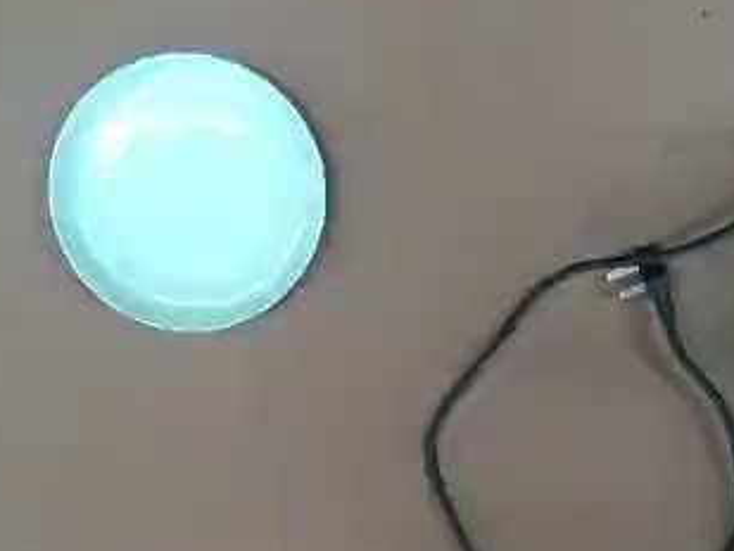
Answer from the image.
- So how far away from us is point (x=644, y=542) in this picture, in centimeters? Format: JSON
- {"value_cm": 66.3}
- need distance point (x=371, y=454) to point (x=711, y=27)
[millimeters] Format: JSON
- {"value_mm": 373}
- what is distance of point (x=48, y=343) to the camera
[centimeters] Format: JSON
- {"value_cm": 65.1}
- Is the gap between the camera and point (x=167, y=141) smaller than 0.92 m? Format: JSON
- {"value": true}
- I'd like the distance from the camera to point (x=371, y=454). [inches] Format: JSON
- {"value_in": 25.9}
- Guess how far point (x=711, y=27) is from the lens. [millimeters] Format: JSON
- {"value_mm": 606}
